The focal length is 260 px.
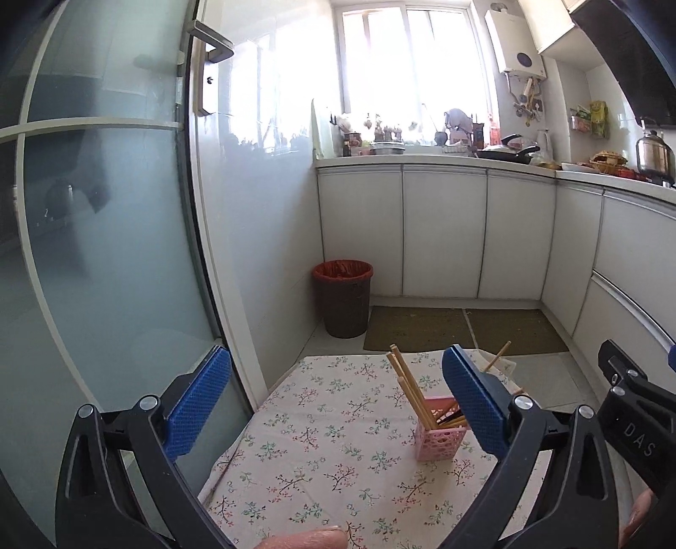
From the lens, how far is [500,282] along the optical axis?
115.7 cm

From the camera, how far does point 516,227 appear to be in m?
1.032

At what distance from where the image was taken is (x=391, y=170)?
3.603ft

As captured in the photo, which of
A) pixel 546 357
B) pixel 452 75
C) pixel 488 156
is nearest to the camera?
pixel 546 357

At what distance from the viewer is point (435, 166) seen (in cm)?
103.8

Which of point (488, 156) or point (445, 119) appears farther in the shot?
point (445, 119)

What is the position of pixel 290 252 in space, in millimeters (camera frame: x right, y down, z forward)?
(-179, -88, 963)

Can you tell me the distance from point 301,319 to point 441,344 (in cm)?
61.5

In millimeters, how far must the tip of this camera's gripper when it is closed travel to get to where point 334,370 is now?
511

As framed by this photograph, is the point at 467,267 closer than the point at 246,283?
No

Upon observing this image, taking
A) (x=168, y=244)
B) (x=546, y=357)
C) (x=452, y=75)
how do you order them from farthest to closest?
(x=452, y=75) > (x=546, y=357) > (x=168, y=244)

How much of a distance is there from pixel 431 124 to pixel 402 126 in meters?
0.209

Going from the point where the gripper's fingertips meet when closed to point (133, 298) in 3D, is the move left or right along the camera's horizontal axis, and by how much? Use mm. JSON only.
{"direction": "left", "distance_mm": 260}

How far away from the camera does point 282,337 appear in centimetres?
91.2

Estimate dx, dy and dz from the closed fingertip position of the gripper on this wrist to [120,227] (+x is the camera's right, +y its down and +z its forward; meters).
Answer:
(-0.263, -0.093, 0.099)

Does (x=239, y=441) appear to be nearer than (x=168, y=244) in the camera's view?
No

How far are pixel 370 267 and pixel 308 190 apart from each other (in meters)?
0.439

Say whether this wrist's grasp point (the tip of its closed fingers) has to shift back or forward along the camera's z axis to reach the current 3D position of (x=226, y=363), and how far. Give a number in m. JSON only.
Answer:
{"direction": "back", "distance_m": 0.029}

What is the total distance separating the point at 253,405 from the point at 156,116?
569 millimetres

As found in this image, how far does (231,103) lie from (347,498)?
2.892 ft

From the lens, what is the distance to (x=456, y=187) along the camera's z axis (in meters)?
1.050

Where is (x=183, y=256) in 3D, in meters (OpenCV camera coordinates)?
(-0.235, -0.029, 0.348)

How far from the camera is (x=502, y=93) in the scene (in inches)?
45.67

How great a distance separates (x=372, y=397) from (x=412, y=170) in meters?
0.960

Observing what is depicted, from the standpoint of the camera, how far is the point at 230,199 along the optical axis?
0.601 meters

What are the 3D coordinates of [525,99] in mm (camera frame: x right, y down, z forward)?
(1234, -1162, 1071)

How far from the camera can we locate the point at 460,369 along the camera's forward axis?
3.57 inches
